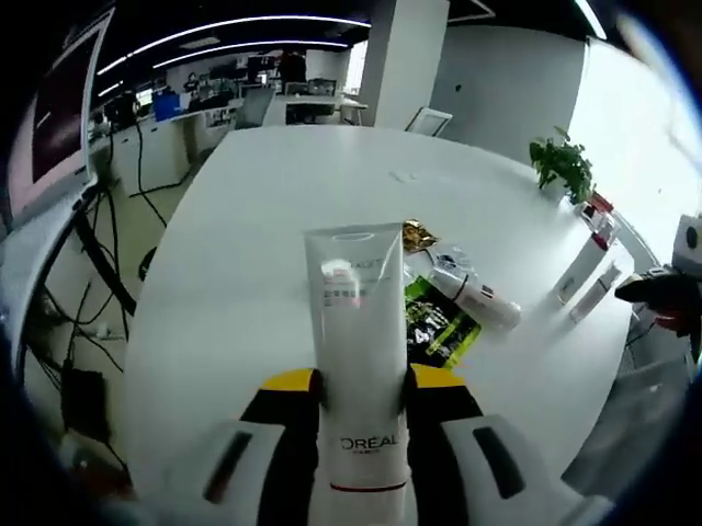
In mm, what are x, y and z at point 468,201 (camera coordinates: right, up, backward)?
(259, 138, -466)

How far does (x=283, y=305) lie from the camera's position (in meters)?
0.217

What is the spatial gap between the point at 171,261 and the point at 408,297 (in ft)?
0.976

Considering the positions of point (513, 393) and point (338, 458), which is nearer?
point (338, 458)

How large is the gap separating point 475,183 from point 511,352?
52.5 cm

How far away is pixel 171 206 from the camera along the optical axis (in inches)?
61.38

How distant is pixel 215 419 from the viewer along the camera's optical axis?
4.92 inches

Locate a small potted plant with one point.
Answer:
(562, 164)

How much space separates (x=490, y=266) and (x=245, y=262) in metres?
0.339

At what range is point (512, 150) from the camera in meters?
2.048

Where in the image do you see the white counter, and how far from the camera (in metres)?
[253,240], 0.280 metres

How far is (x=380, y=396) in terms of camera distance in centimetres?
9.5

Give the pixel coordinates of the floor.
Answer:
(99,319)

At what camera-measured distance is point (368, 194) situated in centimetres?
40.6

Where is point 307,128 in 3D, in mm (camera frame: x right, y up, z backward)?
(-180, 508, -765)

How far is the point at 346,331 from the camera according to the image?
101 millimetres

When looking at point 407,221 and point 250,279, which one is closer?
point 250,279

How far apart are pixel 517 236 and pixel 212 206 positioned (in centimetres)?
58.2

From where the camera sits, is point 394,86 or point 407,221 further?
point 394,86

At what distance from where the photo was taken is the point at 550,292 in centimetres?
28.4
